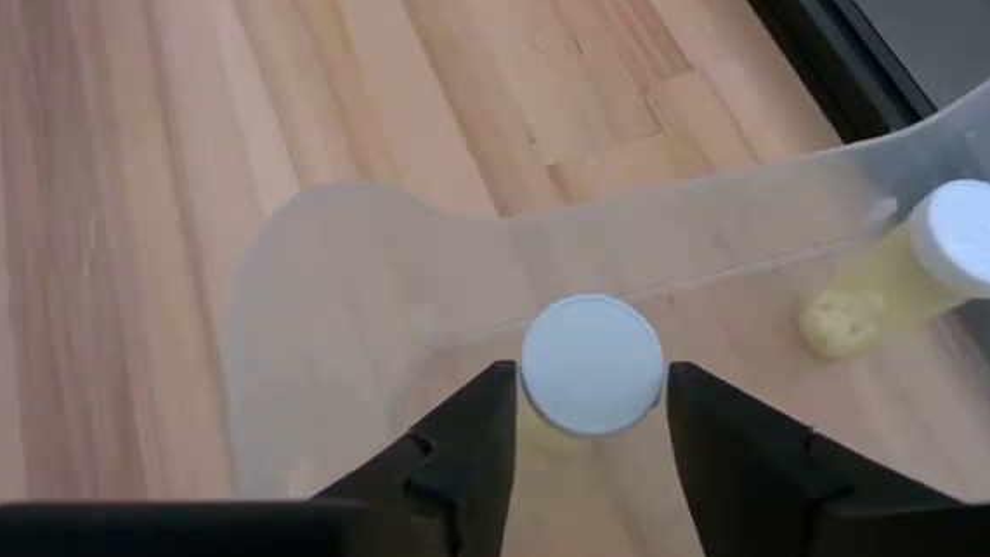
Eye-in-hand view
Prompt: How broad is the white cap (centimetres)?
Response: 2.7

